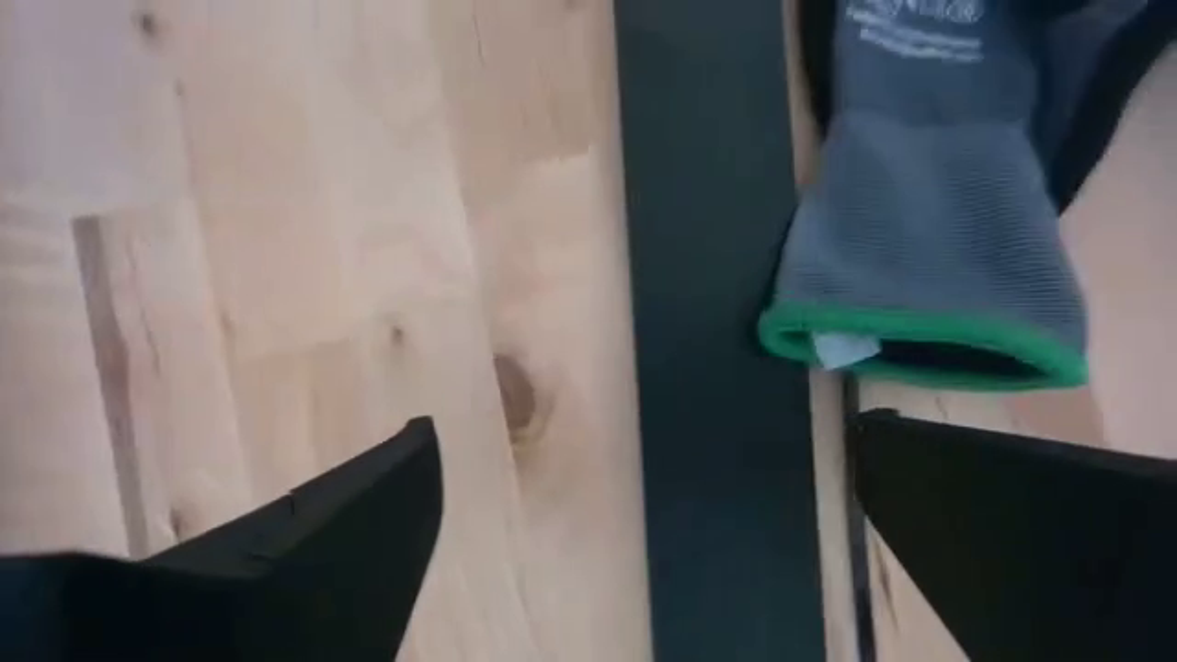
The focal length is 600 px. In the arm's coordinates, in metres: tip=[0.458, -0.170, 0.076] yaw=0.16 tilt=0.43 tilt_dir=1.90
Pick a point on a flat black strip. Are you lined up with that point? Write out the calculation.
Flat black strip: pixel (708, 276)
Where the gripper would land: (643, 411)
Error right in the image ≈ 0.020 m
Error up in the image ≈ 0.041 m
Image right, in the arm's axes = (cos(yaw), sin(yaw)) = (cos(0.16), sin(0.16)) = (0.987, 0.159)
Image up, in the arm's axes = (-sin(yaw), cos(yaw)) = (-0.159, 0.987)
Move = error right × image right + error up × image up = 0.020 × (0.987, 0.159) + 0.041 × (-0.159, 0.987) = (0.013, 0.044) m
Target = tip + move = (0.458, -0.170) + (0.013, 0.044) = (0.471, -0.126) m
Distance to move = √(0.013² + 0.044²) = 0.046 m
Lined up (within 0.02 m)? 0.046 ≥ 0.02, so no
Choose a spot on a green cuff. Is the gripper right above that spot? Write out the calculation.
Green cuff: pixel (975, 331)
Where the gripper would land: (643, 411)
Error right in the image ≈ 0.077 m
Error up in the image ≈ 0.021 m
Image right, in the arm's axes = (cos(yaw), sin(yaw)) = (cos(0.16), sin(0.16)) = (0.987, 0.159)
Image up, in the arm's axes = (-sin(yaw), cos(yaw)) = (-0.159, 0.987)
Move = error right × image right + error up × image up = 0.077 × (0.987, 0.159) + 0.021 × (-0.159, 0.987) = (0.073, 0.033) m
Target = tip + move = (0.458, -0.170) + (0.073, 0.033) = (0.531, -0.137) m
Distance to move = √(0.073² + 0.033²) = 0.080 m
Lined up (within 0.02 m)? 0.080 ≥ 0.02, so no
